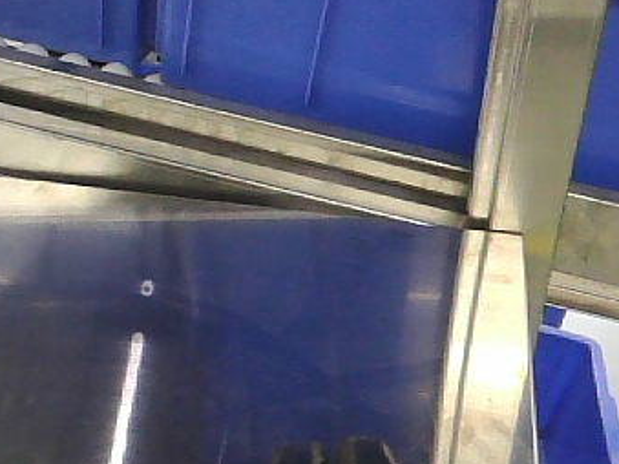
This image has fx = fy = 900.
The spot at (223, 24) appears at a camera distance of 68.3cm.
The camera depth at the spot at (375, 52) is 66.8cm.
Seen from the camera, the spot at (157, 73) lies at a depth of 71.6cm.
Along the camera's viewing axis, the spot at (172, 284) is 54.9cm out.
The photo places the spot at (472, 201) at a depth of 64.7cm.
Measured point to point, the spot at (375, 52) and the spot at (367, 8) are 3.2cm apart.
The spot at (72, 72) lies at a distance from the spot at (223, 24) of about 11.6cm.
